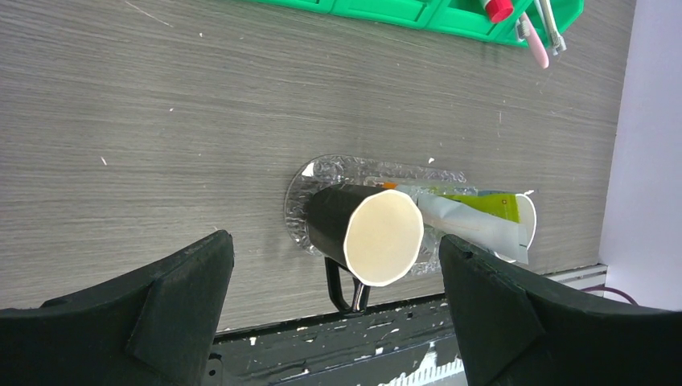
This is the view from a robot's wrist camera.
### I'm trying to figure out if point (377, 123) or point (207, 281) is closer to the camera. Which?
Point (207, 281), by the look of it.

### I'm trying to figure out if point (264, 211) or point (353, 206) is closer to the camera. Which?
Point (353, 206), by the look of it.

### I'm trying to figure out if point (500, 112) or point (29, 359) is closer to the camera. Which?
Point (29, 359), by the look of it.

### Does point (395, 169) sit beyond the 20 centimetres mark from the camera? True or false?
true

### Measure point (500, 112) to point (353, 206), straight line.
It's about 36.3 centimetres.

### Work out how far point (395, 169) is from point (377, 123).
About 6.3 centimetres.

